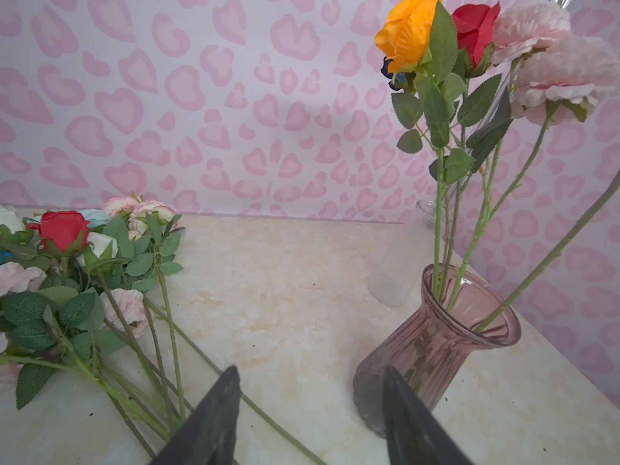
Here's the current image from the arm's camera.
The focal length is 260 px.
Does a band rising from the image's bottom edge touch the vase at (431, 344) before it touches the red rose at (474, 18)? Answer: yes
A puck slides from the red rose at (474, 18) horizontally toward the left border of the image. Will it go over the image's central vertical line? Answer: yes
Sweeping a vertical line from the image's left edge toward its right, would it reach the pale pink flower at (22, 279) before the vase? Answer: yes
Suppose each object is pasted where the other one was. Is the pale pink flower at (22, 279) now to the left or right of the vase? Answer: right
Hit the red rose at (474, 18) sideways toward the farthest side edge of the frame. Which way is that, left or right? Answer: left
